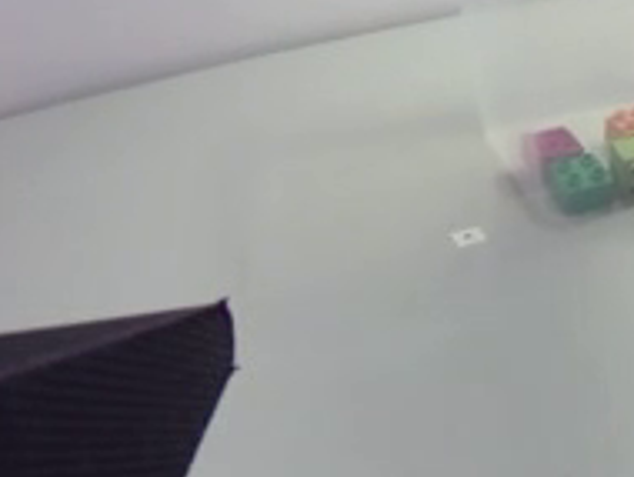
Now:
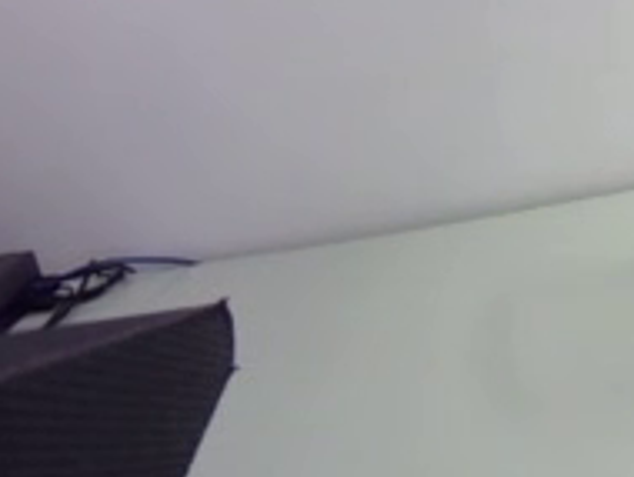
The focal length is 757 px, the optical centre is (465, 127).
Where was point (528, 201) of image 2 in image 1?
[260, 49]
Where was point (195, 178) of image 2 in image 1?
out of view
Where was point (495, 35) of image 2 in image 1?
out of view
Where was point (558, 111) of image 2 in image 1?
out of view
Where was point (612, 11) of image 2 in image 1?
out of view
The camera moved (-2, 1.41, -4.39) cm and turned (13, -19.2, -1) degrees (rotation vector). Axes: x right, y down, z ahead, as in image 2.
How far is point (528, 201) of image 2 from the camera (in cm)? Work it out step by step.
Same point in image 1: (260, 49)
Lens distortion: too large to triangulate
Depth ≈ 83.0 cm
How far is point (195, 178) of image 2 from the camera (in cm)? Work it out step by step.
Same point in image 1: out of view, so can't triangulate
Depth ≈ 80.9 cm
